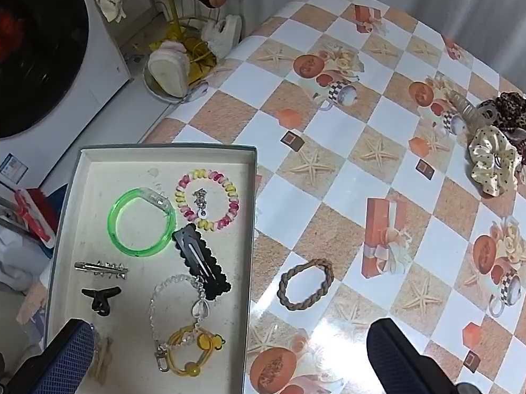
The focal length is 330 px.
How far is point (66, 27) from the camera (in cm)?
69.4
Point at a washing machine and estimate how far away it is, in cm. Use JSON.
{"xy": [7, 68], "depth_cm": 60.9}
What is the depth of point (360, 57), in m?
0.41
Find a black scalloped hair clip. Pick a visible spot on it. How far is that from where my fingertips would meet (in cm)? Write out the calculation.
Where the fingertips would meet: at (231, 320), depth ~ 12.9 cm
Black scalloped hair clip: at (204, 266), depth ~ 32.7 cm
Forward = object depth - fingertip depth = 32.7 - 12.9 = 19.8 cm
Right of the fingertips ~ -2.6 cm
Down from the fingertips ~ 0.0 cm
Total distance = sqrt(forward**2 + right**2 + down**2) = sqrt(19.8**2 + (-2.6)**2 + 0.0**2) = 20.0 cm
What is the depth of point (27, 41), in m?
0.61
